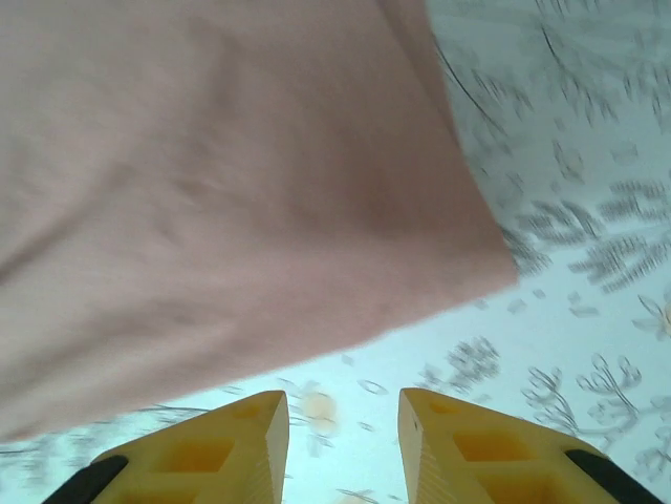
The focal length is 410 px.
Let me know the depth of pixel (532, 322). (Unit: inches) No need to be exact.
About 6 in
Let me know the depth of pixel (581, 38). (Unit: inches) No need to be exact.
About 5 in
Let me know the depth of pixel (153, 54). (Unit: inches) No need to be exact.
About 6 in
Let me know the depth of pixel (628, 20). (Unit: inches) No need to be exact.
About 5 in
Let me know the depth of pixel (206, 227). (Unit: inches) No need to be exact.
About 6 in
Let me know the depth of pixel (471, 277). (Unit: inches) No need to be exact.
About 6 in
